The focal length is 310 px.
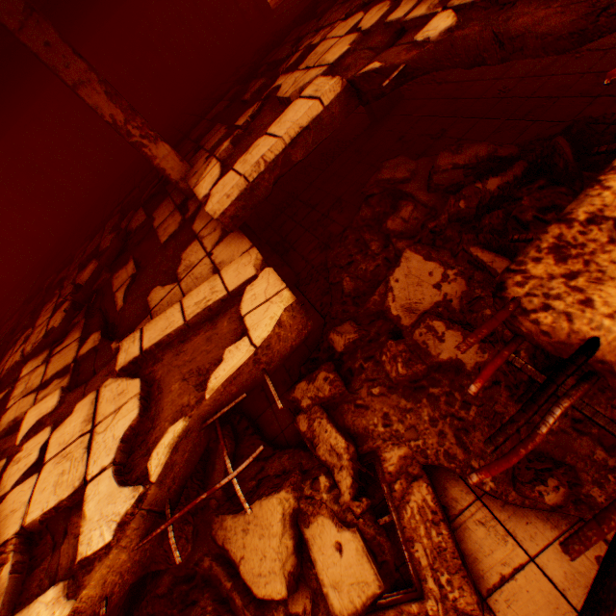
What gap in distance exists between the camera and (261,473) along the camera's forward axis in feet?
13.2

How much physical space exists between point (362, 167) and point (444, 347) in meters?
5.81

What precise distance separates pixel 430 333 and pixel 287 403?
2670mm

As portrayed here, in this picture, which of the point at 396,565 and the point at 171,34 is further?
the point at 171,34

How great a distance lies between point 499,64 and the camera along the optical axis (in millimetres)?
2408

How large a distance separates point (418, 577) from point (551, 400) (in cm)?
209

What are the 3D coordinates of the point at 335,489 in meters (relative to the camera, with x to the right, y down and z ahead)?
(0.32, 2.10, 3.57)

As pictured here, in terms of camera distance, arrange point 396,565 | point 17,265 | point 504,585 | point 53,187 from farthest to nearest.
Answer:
point 17,265
point 53,187
point 396,565
point 504,585

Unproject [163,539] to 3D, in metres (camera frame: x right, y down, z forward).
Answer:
(-1.55, 2.48, 3.30)

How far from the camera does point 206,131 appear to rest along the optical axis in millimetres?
6227

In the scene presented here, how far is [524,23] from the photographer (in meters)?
2.12

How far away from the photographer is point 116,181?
10539 mm

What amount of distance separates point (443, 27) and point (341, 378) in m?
3.76

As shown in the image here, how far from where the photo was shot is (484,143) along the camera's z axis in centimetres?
427

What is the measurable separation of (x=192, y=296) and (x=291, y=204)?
20.0 ft

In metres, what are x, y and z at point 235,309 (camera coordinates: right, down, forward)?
(-0.76, 0.02, 3.22)

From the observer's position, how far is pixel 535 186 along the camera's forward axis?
3.69 meters

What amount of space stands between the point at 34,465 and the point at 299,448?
9.29 ft

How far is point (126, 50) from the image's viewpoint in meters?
9.33

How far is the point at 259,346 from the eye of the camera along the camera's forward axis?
105 inches

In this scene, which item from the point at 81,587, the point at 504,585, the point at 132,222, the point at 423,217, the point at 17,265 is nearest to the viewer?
the point at 81,587

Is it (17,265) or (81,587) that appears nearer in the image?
(81,587)

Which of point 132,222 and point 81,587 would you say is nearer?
point 81,587
